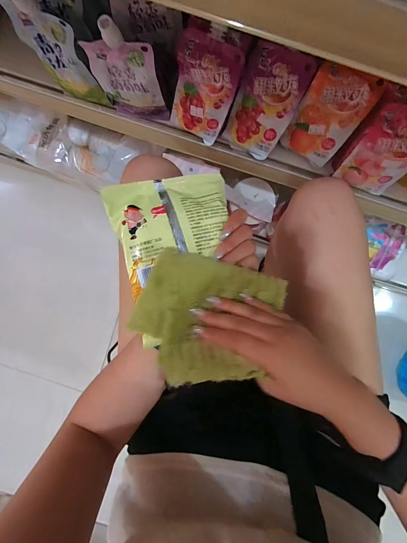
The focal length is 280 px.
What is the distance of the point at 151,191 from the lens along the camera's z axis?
308 millimetres

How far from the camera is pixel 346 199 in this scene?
15.20 inches

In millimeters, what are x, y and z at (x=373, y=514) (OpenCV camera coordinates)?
(215, 307, 349)

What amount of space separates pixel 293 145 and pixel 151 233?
25.9 centimetres

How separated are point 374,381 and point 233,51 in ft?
1.429

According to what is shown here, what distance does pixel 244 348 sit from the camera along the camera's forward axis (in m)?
0.259

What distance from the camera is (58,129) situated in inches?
22.52

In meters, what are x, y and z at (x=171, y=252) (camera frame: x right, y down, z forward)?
(-0.031, -0.018, 0.270)

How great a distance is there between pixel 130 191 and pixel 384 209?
16.81 inches

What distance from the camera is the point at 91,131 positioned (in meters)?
0.582

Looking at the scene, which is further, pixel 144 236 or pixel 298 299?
pixel 298 299

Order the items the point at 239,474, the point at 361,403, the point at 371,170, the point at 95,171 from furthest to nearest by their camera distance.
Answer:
1. the point at 95,171
2. the point at 371,170
3. the point at 239,474
4. the point at 361,403

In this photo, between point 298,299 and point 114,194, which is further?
point 298,299

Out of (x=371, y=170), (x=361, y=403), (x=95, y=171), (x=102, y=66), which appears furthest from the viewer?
(x=95, y=171)

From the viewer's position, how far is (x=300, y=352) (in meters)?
0.252

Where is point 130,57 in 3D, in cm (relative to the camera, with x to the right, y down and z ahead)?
(-8.3, -24.2, 31.0)

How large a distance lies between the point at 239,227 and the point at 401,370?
99.7cm

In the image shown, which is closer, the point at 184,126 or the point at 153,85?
the point at 153,85

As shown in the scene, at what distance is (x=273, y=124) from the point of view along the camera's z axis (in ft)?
1.216

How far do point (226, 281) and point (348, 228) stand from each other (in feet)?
0.666

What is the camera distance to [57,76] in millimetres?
375

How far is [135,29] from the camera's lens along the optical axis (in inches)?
13.27

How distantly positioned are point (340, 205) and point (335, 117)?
112 mm
